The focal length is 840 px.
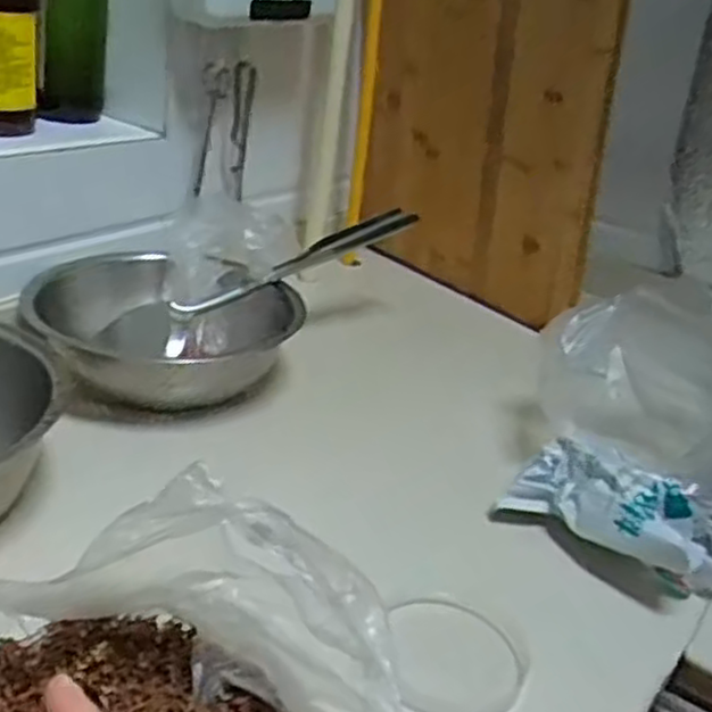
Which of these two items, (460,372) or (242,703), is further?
(460,372)

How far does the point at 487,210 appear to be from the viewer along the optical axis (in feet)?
3.212

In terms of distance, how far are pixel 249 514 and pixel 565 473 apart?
11.51 inches

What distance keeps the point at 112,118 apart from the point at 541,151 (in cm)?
43.8

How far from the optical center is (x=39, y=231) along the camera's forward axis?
75.5cm

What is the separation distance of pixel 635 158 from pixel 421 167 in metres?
0.321

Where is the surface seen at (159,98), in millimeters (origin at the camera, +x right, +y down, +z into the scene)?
(-191, -251, 800)

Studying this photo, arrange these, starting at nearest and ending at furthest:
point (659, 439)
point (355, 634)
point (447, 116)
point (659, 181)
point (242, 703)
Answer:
1. point (355, 634)
2. point (242, 703)
3. point (659, 439)
4. point (447, 116)
5. point (659, 181)

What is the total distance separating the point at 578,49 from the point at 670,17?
0.371 meters

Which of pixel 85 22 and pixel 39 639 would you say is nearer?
pixel 39 639

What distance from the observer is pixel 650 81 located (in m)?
1.126

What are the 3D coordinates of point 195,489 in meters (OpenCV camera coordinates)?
(-0.067, 0.055, 0.349)

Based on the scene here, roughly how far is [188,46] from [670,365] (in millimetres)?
511

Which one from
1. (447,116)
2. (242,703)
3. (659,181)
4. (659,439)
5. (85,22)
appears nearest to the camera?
(242,703)

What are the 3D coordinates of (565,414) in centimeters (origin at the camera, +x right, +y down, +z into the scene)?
(17.4, 4.8, 71.4)

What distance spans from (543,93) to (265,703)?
0.666 meters

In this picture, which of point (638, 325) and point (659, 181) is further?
point (659, 181)

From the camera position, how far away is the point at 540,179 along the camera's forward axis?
88.3 cm

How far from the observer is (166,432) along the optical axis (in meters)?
0.677

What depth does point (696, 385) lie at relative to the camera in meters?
0.666

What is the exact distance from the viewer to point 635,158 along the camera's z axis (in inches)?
45.74

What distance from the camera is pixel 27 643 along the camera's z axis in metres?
0.406

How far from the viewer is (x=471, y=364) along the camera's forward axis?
2.546 feet
